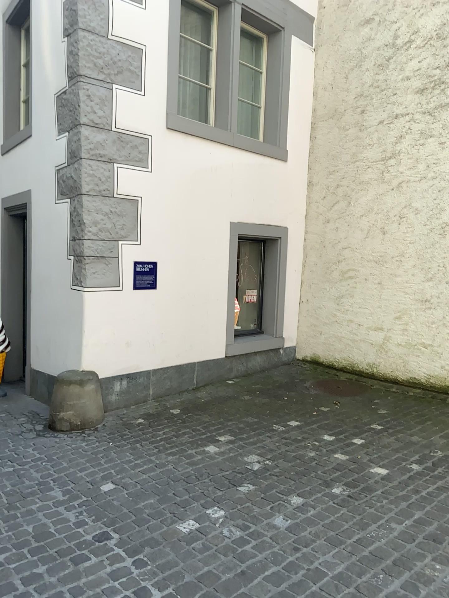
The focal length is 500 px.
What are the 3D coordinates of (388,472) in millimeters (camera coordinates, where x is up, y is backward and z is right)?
(-1156, -3309, 1076)

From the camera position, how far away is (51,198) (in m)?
4.85

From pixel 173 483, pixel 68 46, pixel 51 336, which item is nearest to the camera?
pixel 173 483

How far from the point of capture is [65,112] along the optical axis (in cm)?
439

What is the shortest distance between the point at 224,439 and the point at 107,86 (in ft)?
10.6

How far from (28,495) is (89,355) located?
1598mm

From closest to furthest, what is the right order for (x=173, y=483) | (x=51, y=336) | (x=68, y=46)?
(x=173, y=483)
(x=68, y=46)
(x=51, y=336)

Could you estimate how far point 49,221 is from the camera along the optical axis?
16.1 ft

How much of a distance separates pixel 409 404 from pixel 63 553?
3592 mm

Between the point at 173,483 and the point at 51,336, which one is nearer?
the point at 173,483

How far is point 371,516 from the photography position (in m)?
2.74

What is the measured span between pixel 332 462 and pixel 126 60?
3.89m

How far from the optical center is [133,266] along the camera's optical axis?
190 inches

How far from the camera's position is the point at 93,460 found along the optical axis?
362 centimetres

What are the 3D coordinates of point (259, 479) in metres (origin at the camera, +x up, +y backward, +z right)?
(-1.17, -3.23, 0.22)

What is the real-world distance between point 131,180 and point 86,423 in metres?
2.26

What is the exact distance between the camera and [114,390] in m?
5.00

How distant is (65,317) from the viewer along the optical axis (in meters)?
4.88

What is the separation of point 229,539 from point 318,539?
0.45m

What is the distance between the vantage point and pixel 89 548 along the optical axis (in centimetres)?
250

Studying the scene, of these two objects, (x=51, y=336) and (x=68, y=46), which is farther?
(x=51, y=336)

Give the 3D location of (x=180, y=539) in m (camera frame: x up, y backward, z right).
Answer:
(-1.24, -2.56, -0.23)
